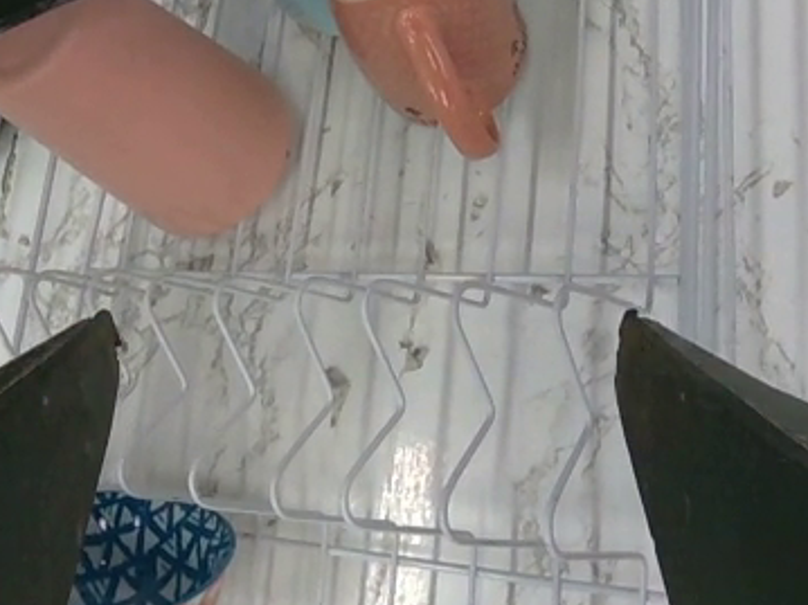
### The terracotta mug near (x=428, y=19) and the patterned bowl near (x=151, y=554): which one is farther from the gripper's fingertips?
the patterned bowl

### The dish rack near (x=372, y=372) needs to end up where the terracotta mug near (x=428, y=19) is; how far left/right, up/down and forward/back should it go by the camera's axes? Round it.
2 centimeters to the right; 13 centimeters up; 8 centimeters back

